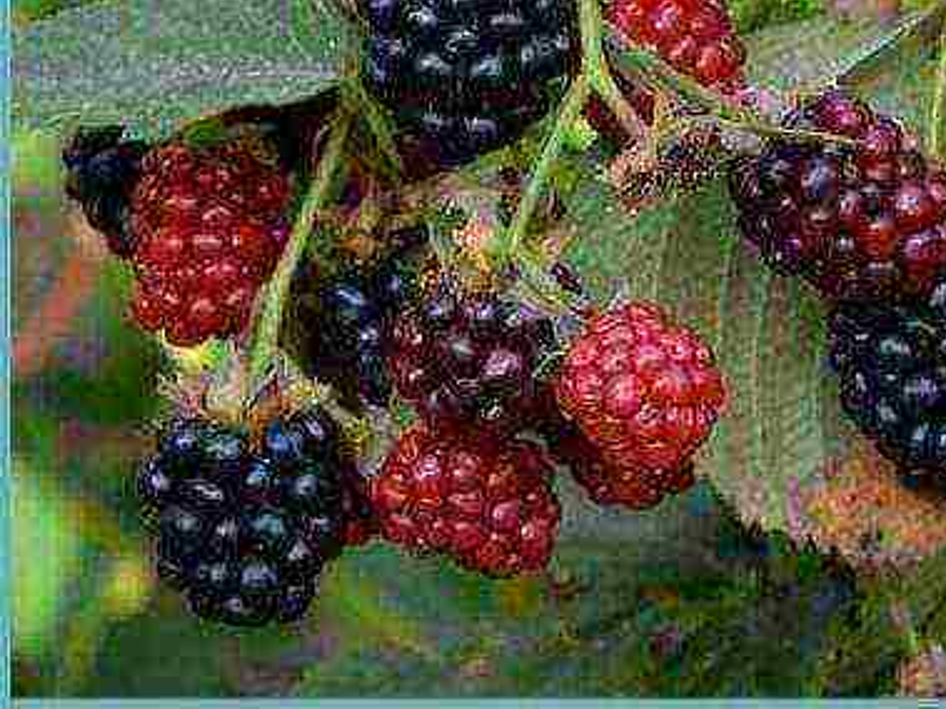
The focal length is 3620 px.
Query: Give the depth of the berry stalk seen at 293,258 relative to the camera.
1. 33 cm
2. 66 cm
3. 129 cm
Result: 1
Query: How long is the berry stalk seen at 293,258 from one end to the other? (Unit: cm) No need to be exact.
Result: 3 cm
Query: Measure how far the ripe black blackberry seen at 463,26 and the berry stalk seen at 293,258 are from each other.
1. 3 cm
2. 1 cm
Result: 1
